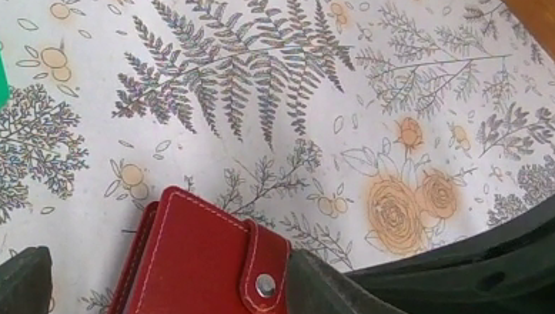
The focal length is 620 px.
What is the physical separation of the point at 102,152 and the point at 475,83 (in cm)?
27.5

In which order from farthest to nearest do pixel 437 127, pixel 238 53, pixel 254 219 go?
pixel 437 127, pixel 238 53, pixel 254 219

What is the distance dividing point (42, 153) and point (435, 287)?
15.3 cm

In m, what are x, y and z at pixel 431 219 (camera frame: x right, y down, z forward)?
(0.084, 0.035, 0.360)

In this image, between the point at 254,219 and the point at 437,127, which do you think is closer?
the point at 254,219

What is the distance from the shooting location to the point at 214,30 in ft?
1.021

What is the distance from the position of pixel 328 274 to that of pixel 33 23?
0.616 ft

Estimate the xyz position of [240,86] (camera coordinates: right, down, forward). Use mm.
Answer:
(-19, -35, 309)

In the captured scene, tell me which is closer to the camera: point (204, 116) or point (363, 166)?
point (204, 116)

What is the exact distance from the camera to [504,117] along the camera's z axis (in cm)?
43.7

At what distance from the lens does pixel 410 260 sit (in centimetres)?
23.4

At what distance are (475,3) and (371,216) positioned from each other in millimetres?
213

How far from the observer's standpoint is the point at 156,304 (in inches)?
8.58

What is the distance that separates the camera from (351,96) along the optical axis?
355 millimetres

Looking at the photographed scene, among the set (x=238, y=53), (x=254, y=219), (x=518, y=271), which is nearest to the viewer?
(x=518, y=271)

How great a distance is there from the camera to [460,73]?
1.393 feet

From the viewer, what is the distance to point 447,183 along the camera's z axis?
0.378 m

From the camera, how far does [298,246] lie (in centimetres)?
29.6

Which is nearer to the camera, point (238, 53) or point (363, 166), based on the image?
point (238, 53)

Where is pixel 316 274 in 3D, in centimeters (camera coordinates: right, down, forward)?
(0.7, 2.4, 12.6)

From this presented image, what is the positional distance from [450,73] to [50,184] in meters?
0.279

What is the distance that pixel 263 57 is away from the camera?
32.4 centimetres

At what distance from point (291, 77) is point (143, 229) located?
0.129 meters
